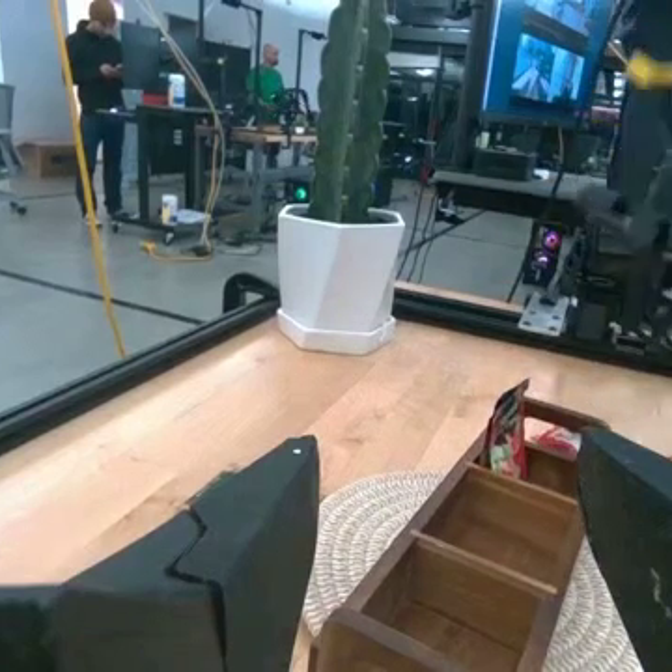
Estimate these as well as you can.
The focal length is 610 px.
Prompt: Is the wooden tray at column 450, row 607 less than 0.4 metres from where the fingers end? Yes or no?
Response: Yes.

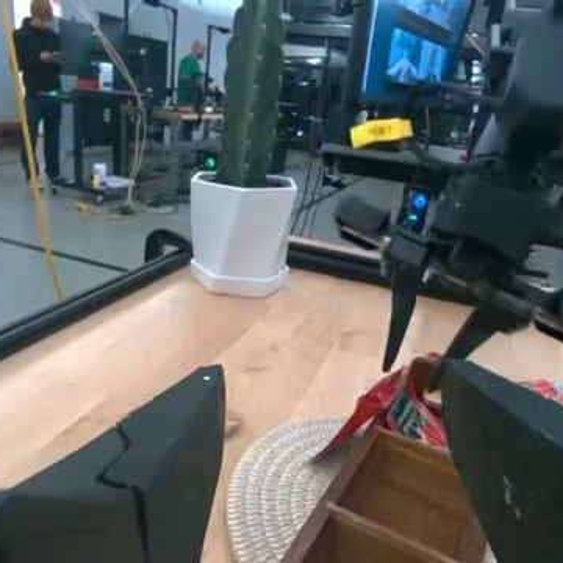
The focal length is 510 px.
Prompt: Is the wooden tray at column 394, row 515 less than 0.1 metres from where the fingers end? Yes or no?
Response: No.

